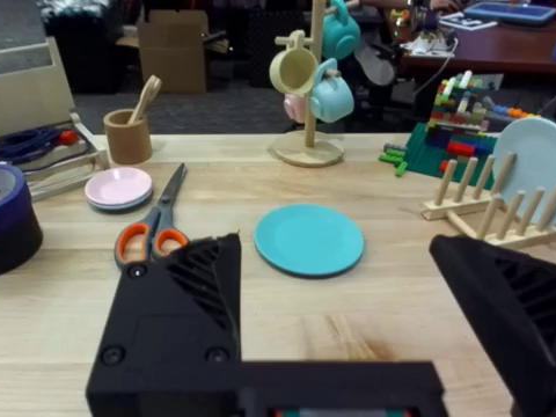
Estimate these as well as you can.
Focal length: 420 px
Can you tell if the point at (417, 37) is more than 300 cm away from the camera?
no

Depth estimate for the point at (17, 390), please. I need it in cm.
29.9 cm or so.

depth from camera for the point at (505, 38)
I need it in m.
The depth is 1.571 m.

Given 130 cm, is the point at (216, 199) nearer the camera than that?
yes

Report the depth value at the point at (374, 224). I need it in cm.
Around 48.9 cm.

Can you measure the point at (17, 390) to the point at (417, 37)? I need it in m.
That's roughly 1.469 m.

